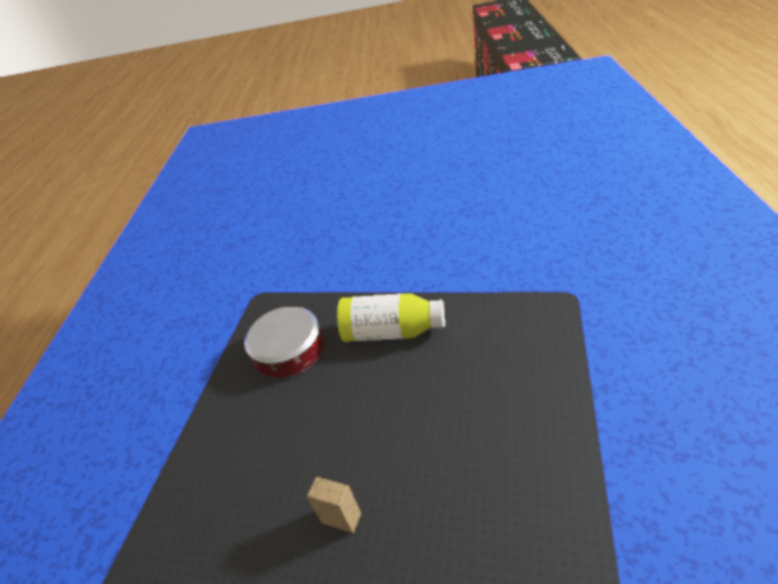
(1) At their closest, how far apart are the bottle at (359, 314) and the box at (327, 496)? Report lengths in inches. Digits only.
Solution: 7.0
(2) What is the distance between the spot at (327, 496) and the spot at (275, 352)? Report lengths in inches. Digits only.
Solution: 7.5
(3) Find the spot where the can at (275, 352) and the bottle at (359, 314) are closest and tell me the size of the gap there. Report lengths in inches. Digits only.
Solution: 1.0
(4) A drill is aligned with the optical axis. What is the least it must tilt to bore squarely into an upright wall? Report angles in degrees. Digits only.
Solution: 42
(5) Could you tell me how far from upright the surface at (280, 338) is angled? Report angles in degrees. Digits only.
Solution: 90
